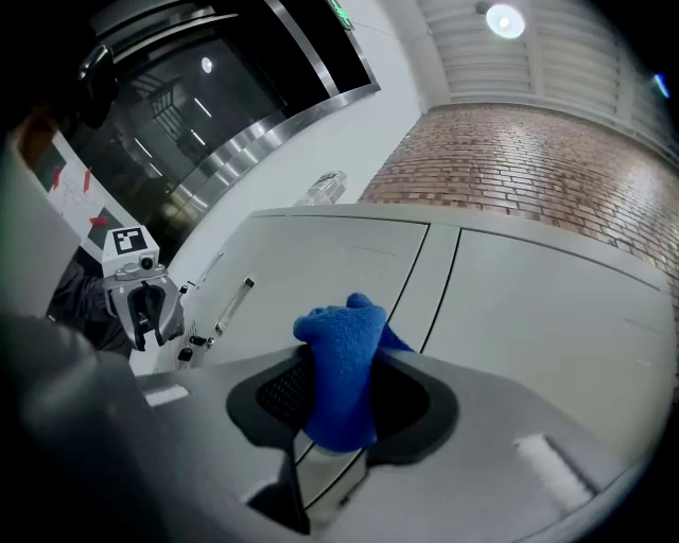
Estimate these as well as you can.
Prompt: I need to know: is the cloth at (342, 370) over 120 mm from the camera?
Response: no

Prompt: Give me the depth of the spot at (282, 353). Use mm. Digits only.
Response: 82

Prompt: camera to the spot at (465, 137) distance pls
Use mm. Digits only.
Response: 980

